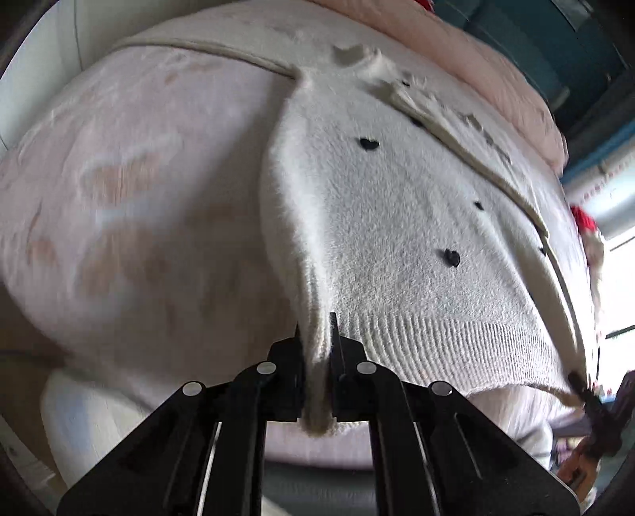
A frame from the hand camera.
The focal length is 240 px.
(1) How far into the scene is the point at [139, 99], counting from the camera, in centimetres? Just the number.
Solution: 15.7
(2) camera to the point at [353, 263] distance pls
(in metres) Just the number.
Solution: 0.153
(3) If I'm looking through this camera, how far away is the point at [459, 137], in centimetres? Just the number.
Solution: 31.1
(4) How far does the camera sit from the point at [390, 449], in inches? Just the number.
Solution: 1.7
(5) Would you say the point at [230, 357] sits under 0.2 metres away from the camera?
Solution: Yes
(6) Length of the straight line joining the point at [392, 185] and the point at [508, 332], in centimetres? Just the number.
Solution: 18.5
